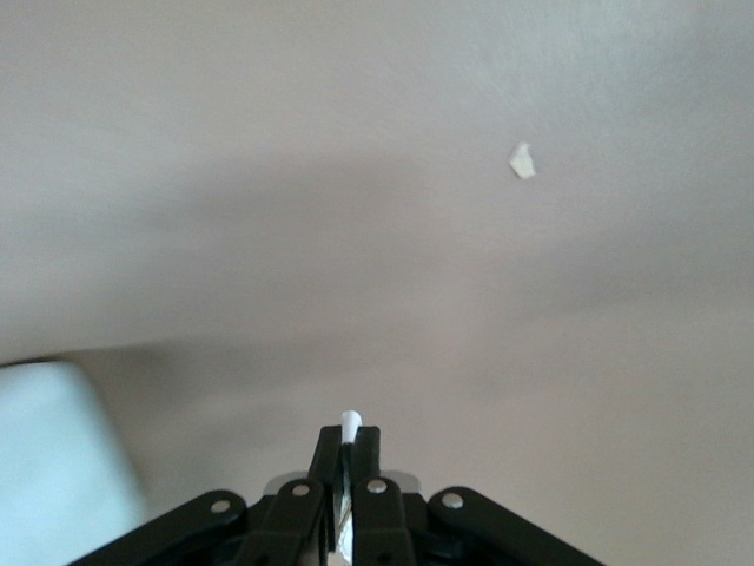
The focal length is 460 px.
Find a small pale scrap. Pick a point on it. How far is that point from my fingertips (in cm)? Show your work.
Where the fingertips would meet: pixel (350, 450), depth ≈ 16.4 cm
Small pale scrap: pixel (521, 159), depth ≈ 25.0 cm
Forward = object depth - fingertip depth = 25.0 - 16.4 = 8.6 cm
Right of the fingertips ≈ 8.9 cm
Down from the fingertips ≈ -12.9 cm
Distance = sqrt(forward^2 + right^2 + down^2) = sqrt(8.6^2 + 8.9^2 + (-12.9)^2) = 17.9 cm
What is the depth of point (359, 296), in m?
0.278
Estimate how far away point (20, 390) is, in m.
0.257
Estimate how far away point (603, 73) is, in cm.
23.5
